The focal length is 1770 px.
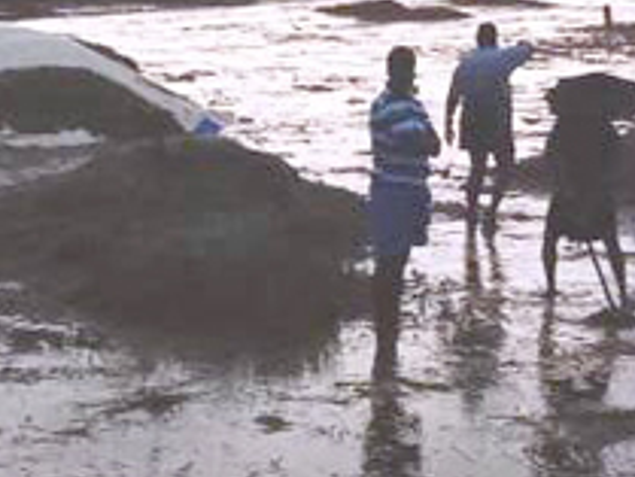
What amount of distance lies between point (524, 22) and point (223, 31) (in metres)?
6.95

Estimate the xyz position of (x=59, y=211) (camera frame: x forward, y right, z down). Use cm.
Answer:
(1257, -181, -19)

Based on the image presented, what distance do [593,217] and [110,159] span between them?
13.2 feet

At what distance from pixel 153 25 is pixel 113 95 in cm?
1730

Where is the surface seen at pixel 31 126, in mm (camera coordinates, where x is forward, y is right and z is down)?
(18264, -2893, -1136)

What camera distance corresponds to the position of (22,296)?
36.5 feet

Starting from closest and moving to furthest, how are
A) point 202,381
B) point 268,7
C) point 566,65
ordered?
point 202,381, point 566,65, point 268,7

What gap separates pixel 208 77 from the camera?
83.1 ft

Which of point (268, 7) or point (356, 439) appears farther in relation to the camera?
point (268, 7)

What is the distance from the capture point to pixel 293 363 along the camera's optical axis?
9.74m

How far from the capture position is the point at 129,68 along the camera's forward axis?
1977 cm

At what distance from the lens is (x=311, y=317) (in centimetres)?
1064

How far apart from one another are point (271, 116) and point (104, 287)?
10.1 meters

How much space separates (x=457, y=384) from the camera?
29.9 feet

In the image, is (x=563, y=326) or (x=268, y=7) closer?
(x=563, y=326)

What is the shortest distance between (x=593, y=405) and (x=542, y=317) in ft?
6.26

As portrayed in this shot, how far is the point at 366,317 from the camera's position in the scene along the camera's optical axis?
10772 mm

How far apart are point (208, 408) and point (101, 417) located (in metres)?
0.56

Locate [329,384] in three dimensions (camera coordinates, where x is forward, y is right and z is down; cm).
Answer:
(927, 6, 77)

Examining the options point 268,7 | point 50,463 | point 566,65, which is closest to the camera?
point 50,463

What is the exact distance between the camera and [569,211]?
10.5 metres

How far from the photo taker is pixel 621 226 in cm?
1410
